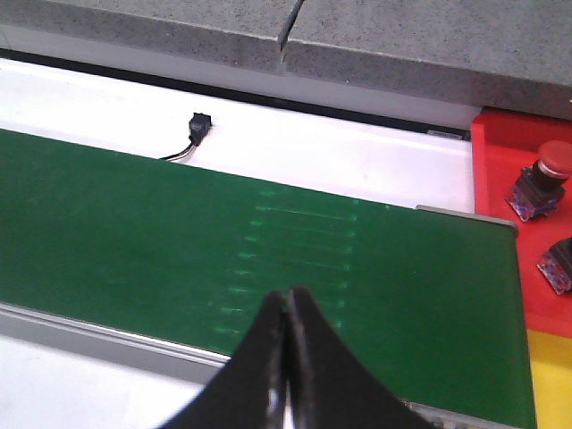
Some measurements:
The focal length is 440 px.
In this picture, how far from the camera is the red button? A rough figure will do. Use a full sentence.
The image puts the red button at a depth of 383 millimeters.
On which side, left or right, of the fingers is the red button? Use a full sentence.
To bring the tool in line with the red button, nudge it right.
